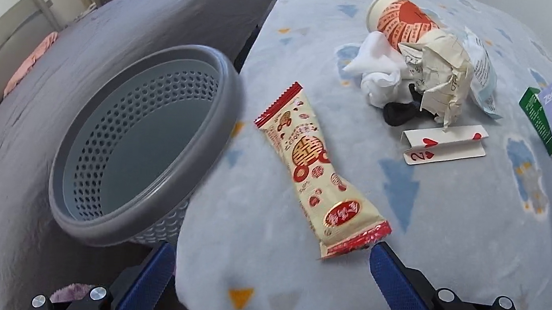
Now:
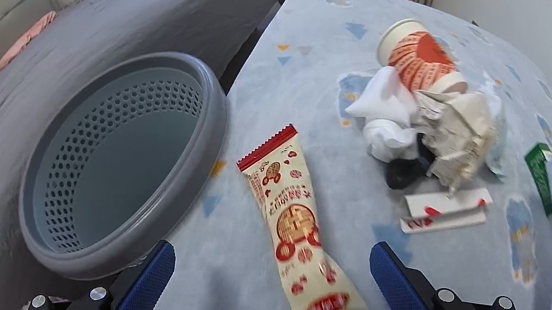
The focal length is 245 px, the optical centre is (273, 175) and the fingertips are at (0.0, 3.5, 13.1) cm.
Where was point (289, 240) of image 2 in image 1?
[303, 163]
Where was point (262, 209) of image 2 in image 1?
[279, 152]
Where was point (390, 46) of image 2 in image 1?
[377, 15]
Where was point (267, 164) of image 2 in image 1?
[279, 115]
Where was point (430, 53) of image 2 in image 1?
[412, 16]
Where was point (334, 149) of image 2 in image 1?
[337, 104]
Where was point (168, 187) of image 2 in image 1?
[192, 148]
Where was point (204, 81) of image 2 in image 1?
[219, 63]
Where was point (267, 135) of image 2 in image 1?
[277, 95]
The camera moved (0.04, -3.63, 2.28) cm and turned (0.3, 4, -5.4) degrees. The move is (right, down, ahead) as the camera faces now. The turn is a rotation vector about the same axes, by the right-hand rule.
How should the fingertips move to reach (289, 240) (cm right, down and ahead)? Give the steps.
In image 1: (303, 163)
Lens distortion: small
Corrected for the turn = (303, 163) rotated by (-0.3, -4, 5.4) degrees = (287, 166)
Parallax in y = 166 - 240 = -74 px
Pixels from centre = 166 - 175 = -9 px
Depth = (focal length * move down - pixels from centre * move ahead) / parallax = (245 * (-3.63) - (-9) * 2.28) / (-74) = (-889.35 - (-20.52)) / (-74) = -868.83 / (-74) = 11.7 cm
Right of the camera = (x - centre x) * depth / focal length = (289 - 273) * 11.7 / 245 = 0.8 cm
Down from the camera = (y - centre y) * depth / focal length = (240 - 175) * 11.7 / 245 = 3.1 cm
From the fingertips = (right, down, depth) - fingertips = (0.8, 3.1, 11.7) - (0.0, 3.5, 13.1) = (0.8, -0.4, -1.4) cm
Between the fingers? yes
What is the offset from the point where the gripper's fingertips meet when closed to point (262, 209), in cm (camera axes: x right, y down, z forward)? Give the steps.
In image 1: (279, 152)
Lens distortion: small
Corrected for the turn = (279, 152) rotated by (-0.3, -4, 5.4) degrees = (264, 153)
Parallax in y = 153 - 209 = -56 px
Pixels from centre = 153 - 175 = -22 px
Depth = (focal length * move down - pixels from centre * move ahead) / parallax = (245 * (-3.63) - (-22) * 2.28) / (-56) = (-889.35 - (-50.16)) / (-56) = -839.19 / (-56) = 15.0 cm
Right of the camera = (x - centre x) * depth / focal length = (262 - 273) * 15.0 / 245 = -0.7 cm
Down from the camera = (y - centre y) * depth / focal length = (209 - 175) * 15.0 / 245 = 2.1 cm
From the fingertips = (right, down, depth) - fingertips = (-0.7, 2.1, 15.0) - (0.0, 3.5, 13.1) = (-0.7, -1.4, 1.9) cm
Between the fingers? no
